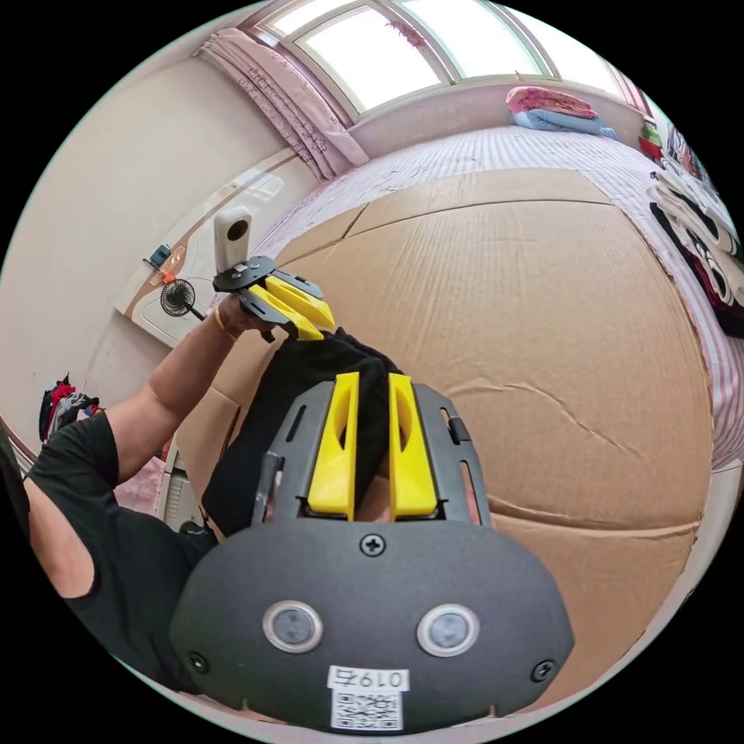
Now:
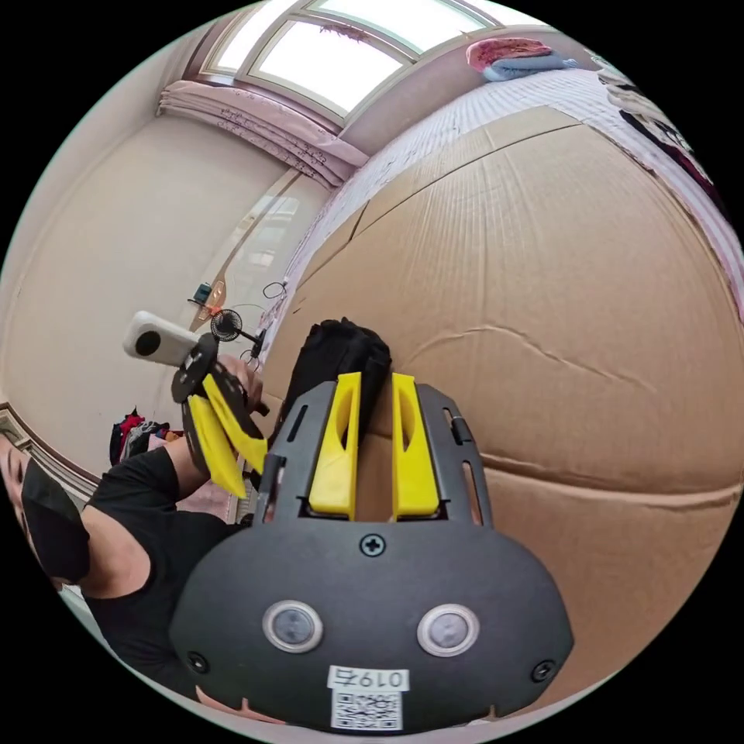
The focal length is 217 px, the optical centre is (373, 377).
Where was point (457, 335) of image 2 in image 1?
[495, 386]
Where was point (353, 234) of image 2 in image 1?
[345, 234]
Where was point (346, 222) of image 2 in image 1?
[336, 219]
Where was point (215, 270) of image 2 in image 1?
[180, 234]
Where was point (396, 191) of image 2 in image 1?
[405, 203]
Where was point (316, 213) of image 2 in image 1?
[298, 200]
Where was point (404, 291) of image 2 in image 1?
[425, 318]
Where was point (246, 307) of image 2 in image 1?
[201, 281]
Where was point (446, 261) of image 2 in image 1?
[478, 301]
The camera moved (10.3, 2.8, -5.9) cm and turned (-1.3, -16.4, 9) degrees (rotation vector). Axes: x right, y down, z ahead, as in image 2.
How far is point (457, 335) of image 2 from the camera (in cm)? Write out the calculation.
Match in image 1: (495, 386)
Lens distortion: too large to triangulate
Depth by eye: about 24.0 cm
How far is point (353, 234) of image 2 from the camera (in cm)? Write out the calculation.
Match in image 1: (345, 234)
Lens distortion: too large to triangulate
Depth by eye: about 79.2 cm
